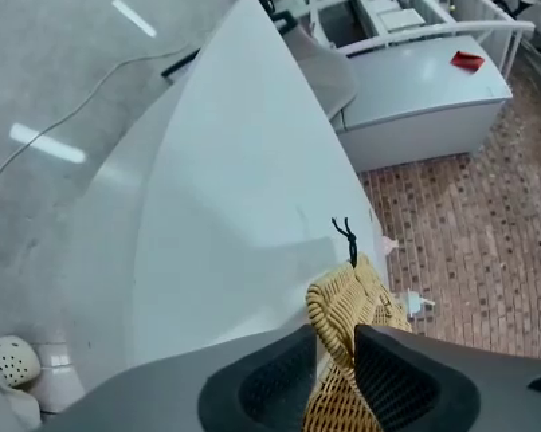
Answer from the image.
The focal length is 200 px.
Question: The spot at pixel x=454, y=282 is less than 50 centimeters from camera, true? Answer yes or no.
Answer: No

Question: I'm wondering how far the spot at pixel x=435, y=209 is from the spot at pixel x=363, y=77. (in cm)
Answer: It's about 92.1 centimeters.

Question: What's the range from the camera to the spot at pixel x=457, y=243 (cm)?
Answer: Maybe 88.2 centimeters.

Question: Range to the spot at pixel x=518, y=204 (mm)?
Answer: Close to 661 millimeters.

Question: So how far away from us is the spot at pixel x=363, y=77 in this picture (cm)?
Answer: Roughly 88.4 centimeters.

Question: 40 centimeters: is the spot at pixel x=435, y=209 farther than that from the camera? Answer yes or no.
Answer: Yes

